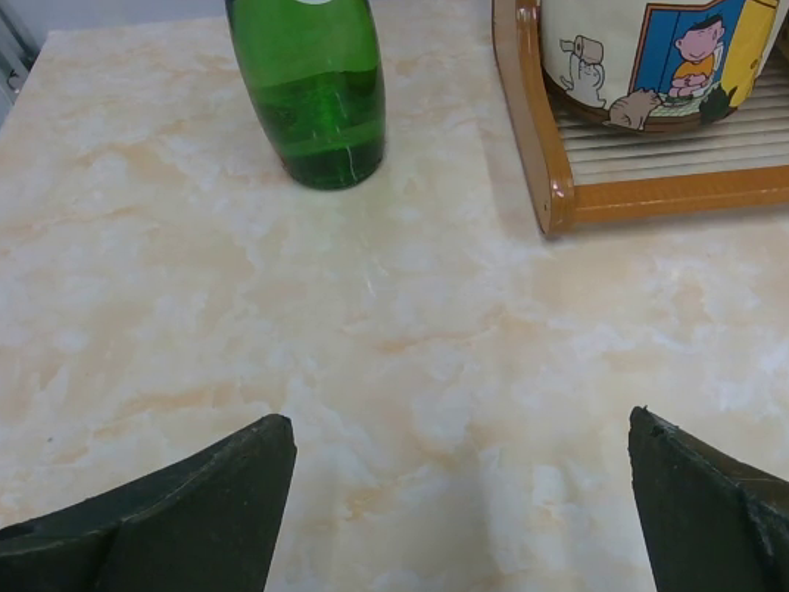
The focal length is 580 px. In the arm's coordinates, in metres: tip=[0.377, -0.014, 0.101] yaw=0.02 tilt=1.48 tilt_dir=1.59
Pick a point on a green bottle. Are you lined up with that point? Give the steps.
Green bottle: at (306, 50)
Spot straight below the gripper: (468, 531)
Gap right in the image ≈ -0.065 m
Gap up in the image ≈ 0.180 m
Image right, in the arm's axes = (cos(yaw), sin(yaw)) = (cos(0.02), sin(0.02)) = (1.000, 0.020)
Image up, in the arm's axes = (-sin(yaw), cos(yaw)) = (-0.020, 1.000)
Move = gap right · image right + gap up · image up = -0.065 · (1.000, 0.020) + 0.180 · (-0.020, 1.000) = (-0.069, 0.179) m
Goal = tip + move = (0.377, -0.014) + (-0.069, 0.179) = (0.308, 0.165) m
Distance to move = √((-0.069)² + 0.179²) = 0.192 m
Lined up (within 0.02 m)? 0.192 ≥ 0.02, so no
